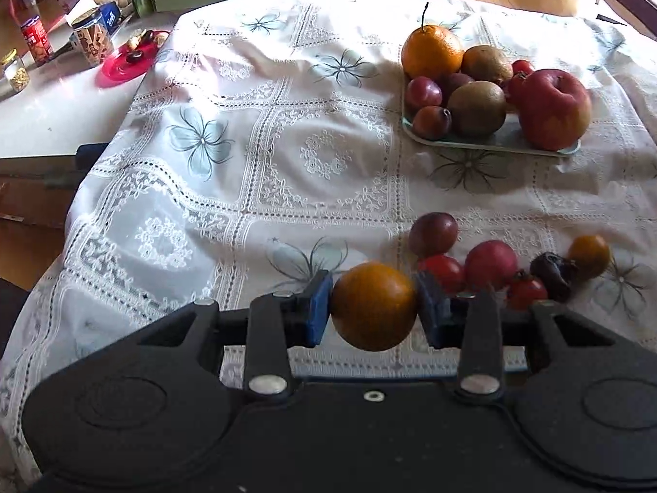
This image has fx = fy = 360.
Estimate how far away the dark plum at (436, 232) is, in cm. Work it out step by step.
True span ~ 4.0 cm
Endpoints: (407, 240), (458, 227)
Span in the image = sqrt((458 - 407)**2 + (240 - 227)**2) = 53 px
Depth = focal length * true span / span in the image = 360 * 4.0 / 53 = 27.2 cm
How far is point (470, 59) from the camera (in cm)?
35.9
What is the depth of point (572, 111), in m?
0.28
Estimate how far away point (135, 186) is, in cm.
24.0
